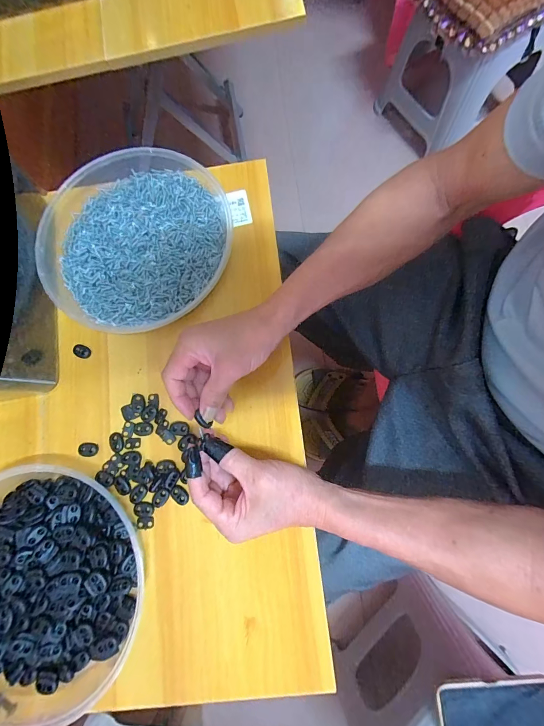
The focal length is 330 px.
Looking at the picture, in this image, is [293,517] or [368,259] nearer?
[293,517]

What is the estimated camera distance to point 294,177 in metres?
1.165

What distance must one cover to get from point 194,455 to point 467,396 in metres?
0.295

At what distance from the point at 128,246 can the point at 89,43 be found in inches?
15.66

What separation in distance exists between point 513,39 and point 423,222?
705 mm

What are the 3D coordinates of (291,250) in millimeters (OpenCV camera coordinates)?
(30, -175, 513)

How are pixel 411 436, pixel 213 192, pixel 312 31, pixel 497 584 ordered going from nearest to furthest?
1. pixel 497 584
2. pixel 213 192
3. pixel 411 436
4. pixel 312 31

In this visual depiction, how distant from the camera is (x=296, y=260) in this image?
0.510 meters

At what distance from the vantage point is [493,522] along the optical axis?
0.956 feet

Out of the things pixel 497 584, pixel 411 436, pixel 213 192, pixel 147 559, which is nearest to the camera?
pixel 497 584

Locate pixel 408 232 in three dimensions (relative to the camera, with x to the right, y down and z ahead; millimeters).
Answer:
(140, -134, 339)

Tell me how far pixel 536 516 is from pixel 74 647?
46.0 centimetres

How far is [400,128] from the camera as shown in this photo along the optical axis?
97.9 cm

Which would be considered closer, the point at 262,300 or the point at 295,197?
the point at 262,300

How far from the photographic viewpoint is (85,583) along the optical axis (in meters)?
0.321

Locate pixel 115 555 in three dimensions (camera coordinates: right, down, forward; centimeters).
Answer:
(-16.0, 19.6, 33.7)

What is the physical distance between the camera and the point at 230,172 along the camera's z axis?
438mm

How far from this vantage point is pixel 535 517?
0.971 ft

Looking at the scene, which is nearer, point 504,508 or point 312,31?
point 504,508

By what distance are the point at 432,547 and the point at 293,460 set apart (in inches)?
5.76

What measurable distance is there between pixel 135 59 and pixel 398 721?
3.516 ft

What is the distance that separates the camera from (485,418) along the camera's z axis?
1.184ft

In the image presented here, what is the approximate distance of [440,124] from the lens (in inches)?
33.18
